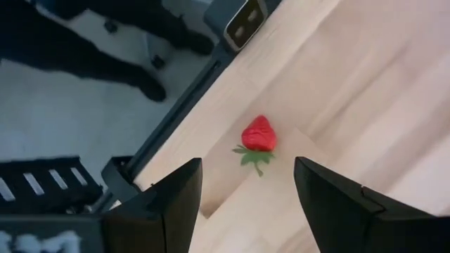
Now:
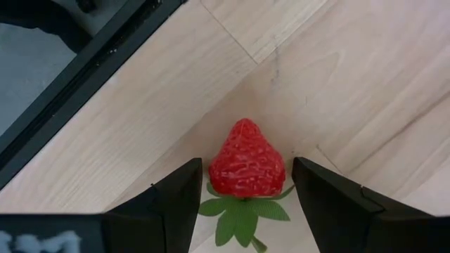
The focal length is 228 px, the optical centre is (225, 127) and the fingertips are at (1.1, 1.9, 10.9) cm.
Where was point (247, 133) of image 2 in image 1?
[260, 120]
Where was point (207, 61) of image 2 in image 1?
[238, 92]
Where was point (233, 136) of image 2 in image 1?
[254, 121]
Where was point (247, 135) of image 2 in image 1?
[260, 121]
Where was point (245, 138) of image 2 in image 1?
[259, 122]
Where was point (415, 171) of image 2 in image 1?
[352, 134]
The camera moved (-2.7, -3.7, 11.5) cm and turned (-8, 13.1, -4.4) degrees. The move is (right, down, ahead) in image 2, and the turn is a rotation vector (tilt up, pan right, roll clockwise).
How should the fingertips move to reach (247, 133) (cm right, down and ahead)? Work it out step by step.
Same point in image 1: (260, 120)
Lens distortion: small
Without the rotation = (260, 120) rotated by (8, -13.1, 4.4) degrees = (209, 89)
Shift in y = 89 - 133 = -44 px
Pixels from centre = 89 - 127 = -38 px
Depth = (focal length * move down - pixels from centre * move ahead) / shift = (228 * (-3.7) - (-38) * 11.5) / (-44) = (-843.6 - (-437)) / (-44) = -406.6 / (-44) = 9.2 cm
Right of the camera = (x - centre x) * depth / focal length = (247 - 225) * 9.2 / 228 = 0.9 cm
Down from the camera = (y - centre y) * depth / focal length = (133 - 127) * 9.2 / 228 = 0.2 cm
Offset = (right, down, depth) - fingertips = (0.9, 0.2, 9.2) - (1.1, 1.9, 10.9) = (-0.2, -1.7, -1.7) cm
Between the fingers? no
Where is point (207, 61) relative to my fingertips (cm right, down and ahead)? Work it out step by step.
Same point in image 1: (238, 92)
Lens distortion: small
Without the rotation = (238, 92) rotated by (8, -13.1, 4.4) degrees = (189, 57)
Shift in x = 189 - 207 = -18 px
Pixels from centre = 189 - 225 = -36 px
Depth = (focal length * move right - pixels from centre * move ahead) / shift = (228 * (-2.7) - (-36) * 11.5) / (-18) = (-615.6 - (-414)) / (-18) = -201.6 / (-18) = 11.2 cm
Right of the camera = (x - centre x) * depth / focal length = (207 - 225) * 11.2 / 228 = -0.9 cm
Down from the camera = (y - centre y) * depth / focal length = (61 - 127) * 11.2 / 228 = -3.2 cm
Offset = (right, down, depth) - fingertips = (-0.9, -3.2, 11.2) - (1.1, 1.9, 10.9) = (-2.0, -5.1, 0.3) cm
Between the fingers? no
